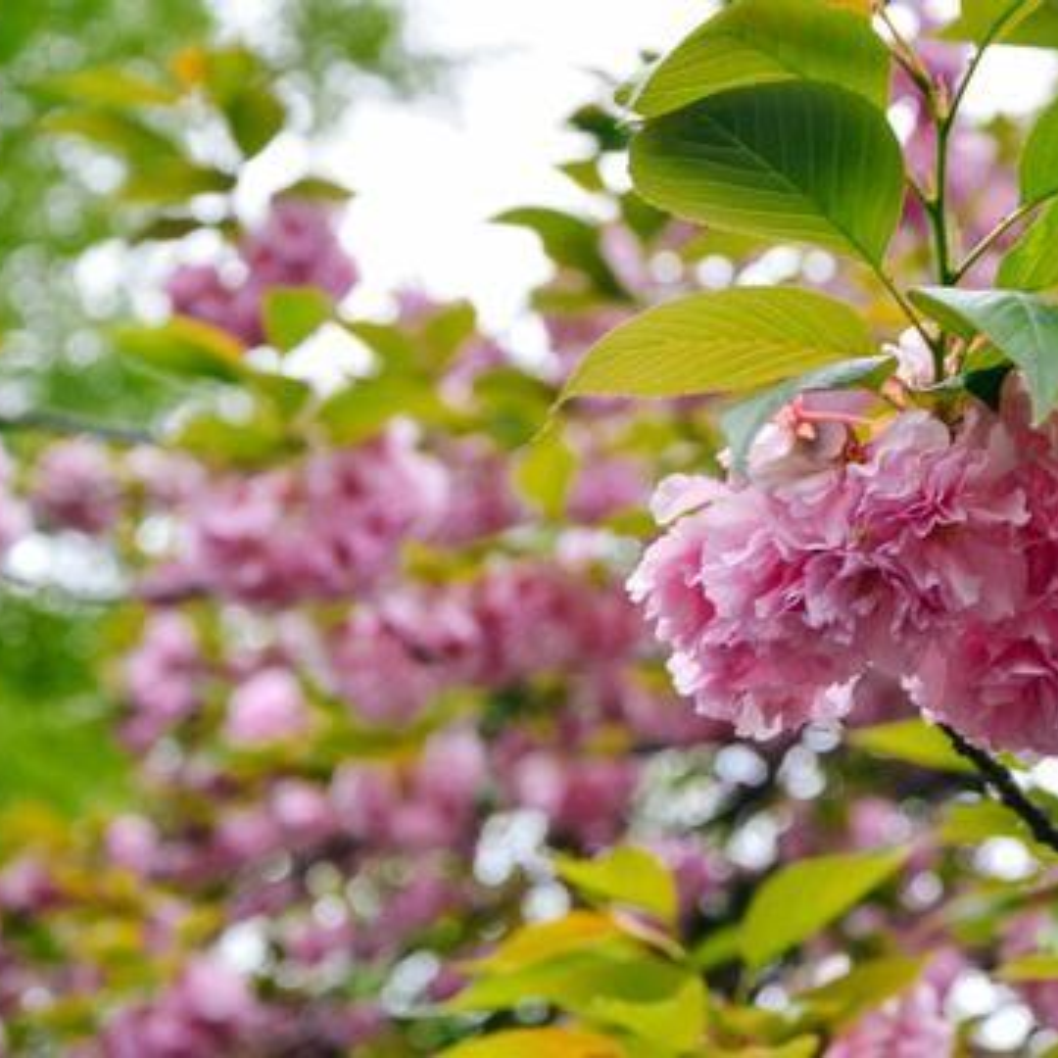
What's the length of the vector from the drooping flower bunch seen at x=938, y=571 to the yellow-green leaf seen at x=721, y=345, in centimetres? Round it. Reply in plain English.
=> 7 cm
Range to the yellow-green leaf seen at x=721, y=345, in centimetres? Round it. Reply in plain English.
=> Somewhere near 59 cm.
